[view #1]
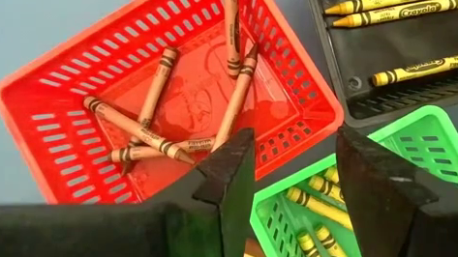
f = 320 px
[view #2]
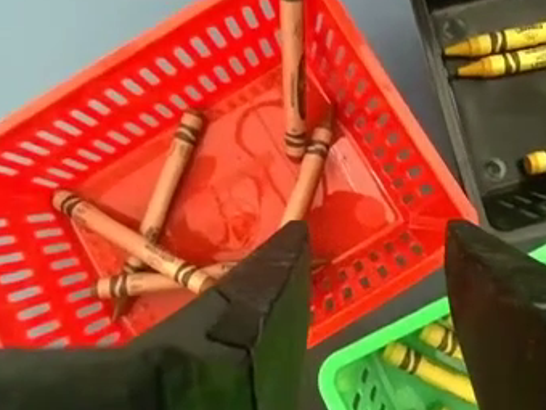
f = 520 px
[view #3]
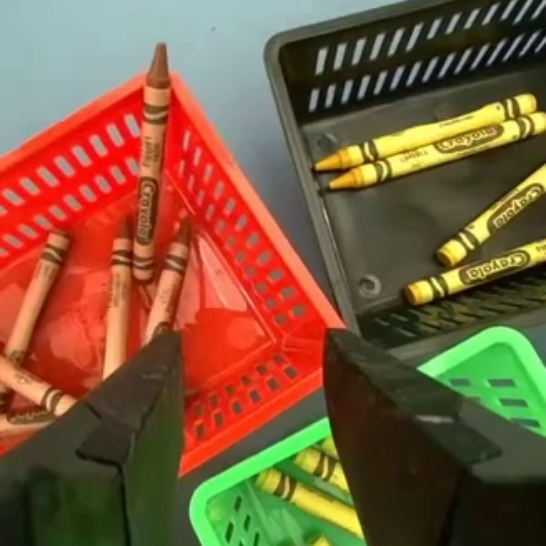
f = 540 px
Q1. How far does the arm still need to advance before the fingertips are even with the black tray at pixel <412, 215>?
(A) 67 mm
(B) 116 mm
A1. (B) 116 mm

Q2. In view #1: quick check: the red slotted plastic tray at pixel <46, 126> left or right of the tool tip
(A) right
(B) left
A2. (B) left

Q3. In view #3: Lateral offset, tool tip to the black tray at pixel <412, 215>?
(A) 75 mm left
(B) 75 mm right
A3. (B) 75 mm right

